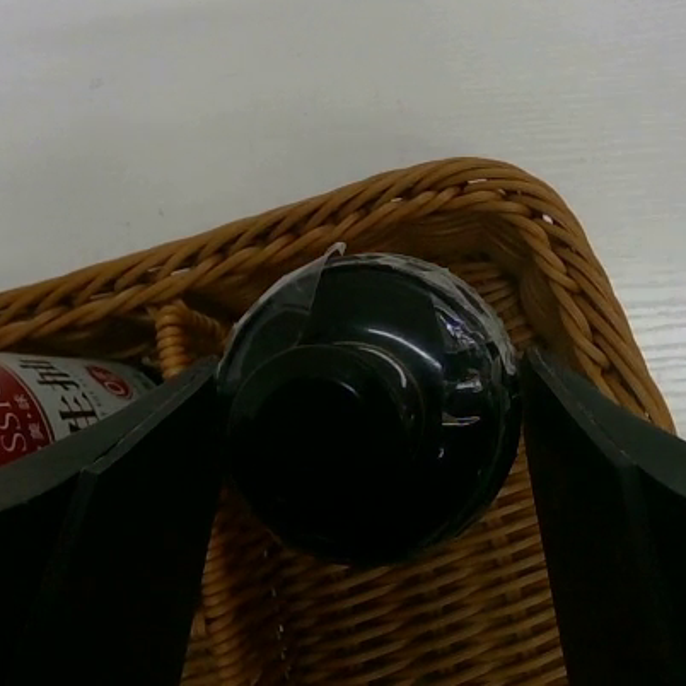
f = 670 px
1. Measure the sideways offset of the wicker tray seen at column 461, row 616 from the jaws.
Right: 2.5 centimeters.
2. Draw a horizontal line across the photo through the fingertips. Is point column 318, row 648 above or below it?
Below.
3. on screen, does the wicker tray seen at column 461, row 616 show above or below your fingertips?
Below.
